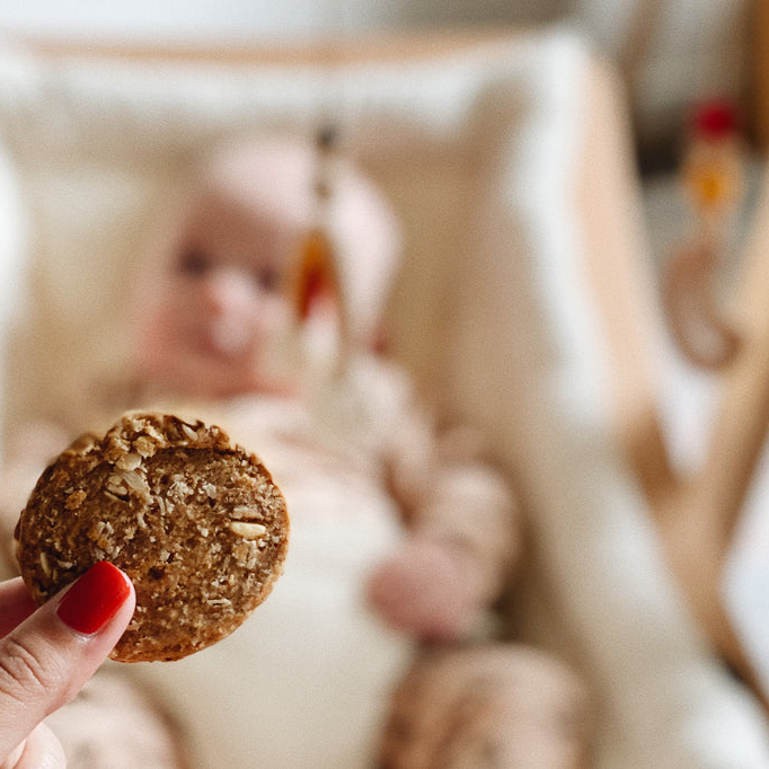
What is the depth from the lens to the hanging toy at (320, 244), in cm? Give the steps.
Edges: (322, 124), (338, 365)
Actual size across the view: about 14.1 cm
Size in pixels = sqrt((338 - 322)^2 + (365 - 124)^2) = 242 px
Focal length: about 970 px
Depth = focal length * actual size / size in pixels = 970 * 14.1 / 242 = 56.5 cm
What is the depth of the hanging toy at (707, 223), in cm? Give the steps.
Edges: (707, 103), (705, 371)
Actual size across the view: about 19.5 cm
Size in pixels = sqrt((707 - 705)^2 + (371 - 103)^2) = 268 px
Depth = focal length * actual size / size in pixels = 970 * 19.5 / 268 = 70.6 cm
